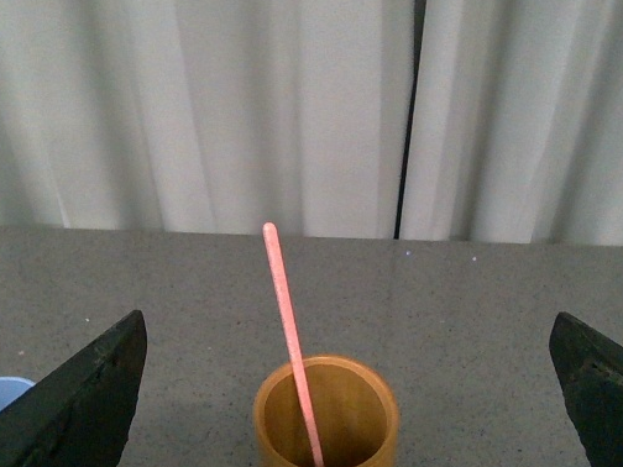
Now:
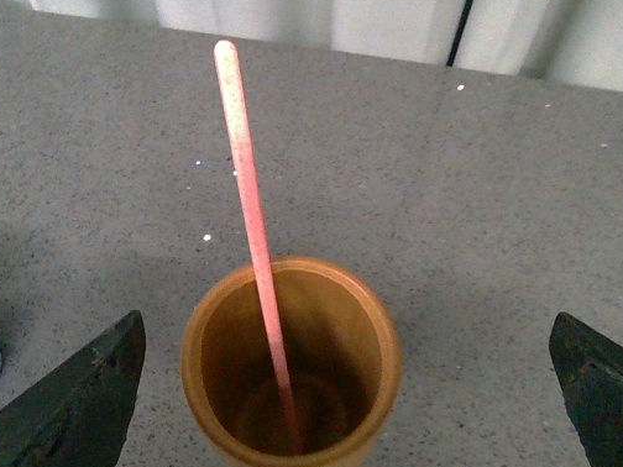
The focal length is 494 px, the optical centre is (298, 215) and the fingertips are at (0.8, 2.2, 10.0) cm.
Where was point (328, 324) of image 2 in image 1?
[342, 411]
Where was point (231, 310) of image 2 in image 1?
[278, 399]
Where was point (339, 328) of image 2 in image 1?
[351, 411]
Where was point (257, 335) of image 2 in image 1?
[295, 427]
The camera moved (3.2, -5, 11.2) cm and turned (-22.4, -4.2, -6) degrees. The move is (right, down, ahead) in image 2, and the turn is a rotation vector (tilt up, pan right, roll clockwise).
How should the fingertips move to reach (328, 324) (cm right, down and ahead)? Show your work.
In image 1: (342, 411)
Lens distortion: small
Corrected for the turn = (342, 411) rotated by (22.4, 4.2, 6) degrees = (365, 214)
Parallax in y = 214 − 324 = -110 px
Pixels from centre = 214 − 215 = -1 px
Depth = (focal length × move down − pixels from centre × move ahead) ÷ parallax = (494 × (-5) − (-1) × 11.2) ÷ (-110) = (-2470 − (-11.2)) ÷ (-110) = -2458.8 ÷ (-110) = 22.4 cm
Right of the camera = (x − centre x) × depth ÷ focal length = (328 − 298) × 22.4 ÷ 494 = 1.4 cm
Down from the camera = (y − centre y) × depth ÷ focal length = (324 − 215) × 22.4 ÷ 494 = 4.9 cm
Offset = (right, down, depth) − fingertips = (1.4, 4.9, 22.4) − (0.8, 2.2, 10.0) = (0.6, 2.7, 12.4) cm
Would closing now pinch that exact spot? no
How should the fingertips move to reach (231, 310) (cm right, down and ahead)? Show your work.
In image 1: (278, 399)
Lens distortion: small
Corrected for the turn = (278, 399) rotated by (22.4, 4.2, 6) degrees = (307, 197)
Parallax in y = 197 − 310 = -113 px
Pixels from centre = 197 − 215 = -18 px
Depth = (focal length × move down − pixels from centre × move ahead) ÷ parallax = (494 × (-5) − (-18) × 11.2) ÷ (-113) = (-2470 − (-201.6)) ÷ (-113) = -2268.4 ÷ (-113) = 20.1 cm
Right of the camera = (x − centre x) × depth ÷ focal length = (231 − 298) × 20.1 ÷ 494 = -2.7 cm
Down from the camera = (y − centre y) × depth ÷ focal length = (310 − 215) × 20.1 ÷ 494 = 3.9 cm
Offset = (right, down, depth) − fingertips = (-2.7, 3.9, 20.1) − (0.8, 2.2, 10.0) = (-3.5, 1.7, 10.1) cm
Would closing now pinch that exact spot? no
